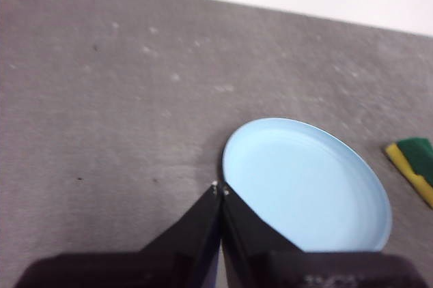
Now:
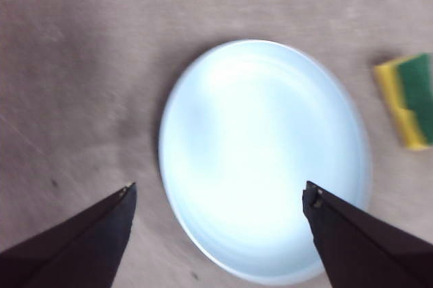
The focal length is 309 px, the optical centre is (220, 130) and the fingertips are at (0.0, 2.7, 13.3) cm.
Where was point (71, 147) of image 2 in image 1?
[166, 163]
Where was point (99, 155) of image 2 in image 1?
[183, 170]
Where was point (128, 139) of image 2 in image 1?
[201, 165]
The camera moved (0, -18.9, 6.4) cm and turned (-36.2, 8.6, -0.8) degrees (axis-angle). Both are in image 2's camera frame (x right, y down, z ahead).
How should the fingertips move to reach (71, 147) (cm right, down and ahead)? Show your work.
In image 1: (166, 163)
Lens distortion: small
Without the rotation = (166, 163) rotated by (36.2, -8.6, 0.8) degrees = (103, -54)
Disparity in y = -54 - 147 = -201 px
Pixels from centre = -54 - 130 = -184 px
Depth = (focal length * move down - pixels from centre * move ahead) / disparity = (309 * (-18.9) - (-184) * 6.4) / (-201) = (-5840.1 - (-1177.6)) / (-201) = -4662.5 / (-201) = 23.2 cm
Right of the camera = (x - centre x) * depth / focal length = (71 - 220) * 23.2 / 309 = -11.2 cm
Down from the camera = (y - centre y) * depth / focal length = (147 - 130) * 23.2 / 309 = 1.3 cm
From the fingertips = (right, down, depth) - fingertips = (-11.2, 1.3, 23.2) - (0.0, 2.7, 13.3) = (-11.2, -1.4, 9.9) cm
If I closed now, would that point be between the fingertips? no
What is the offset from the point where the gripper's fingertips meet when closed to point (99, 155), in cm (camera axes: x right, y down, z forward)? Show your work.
In image 1: (183, 170)
Lens distortion: small
Without the rotation = (183, 170) rotated by (36.2, -8.6, 0.8) degrees = (126, -44)
Disparity in y = -44 - 155 = -199 px
Pixels from centre = -44 - 130 = -174 px
Depth = (focal length * move down - pixels from centre * move ahead) / disparity = (309 * (-18.9) - (-174) * 6.4) / (-199) = (-5840.1 - (-1113.6)) / (-199) = -4726.5 / (-199) = 23.8 cm
Right of the camera = (x - centre x) * depth / focal length = (99 - 220) * 23.8 / 309 = -9.3 cm
Down from the camera = (y - centre y) * depth / focal length = (155 - 130) * 23.8 / 309 = 1.9 cm
From the fingertips = (right, down, depth) - fingertips = (-9.3, 1.9, 23.8) - (0.0, 2.7, 13.3) = (-9.3, -0.8, 10.5) cm
If I closed now, would that point be between the fingertips? no
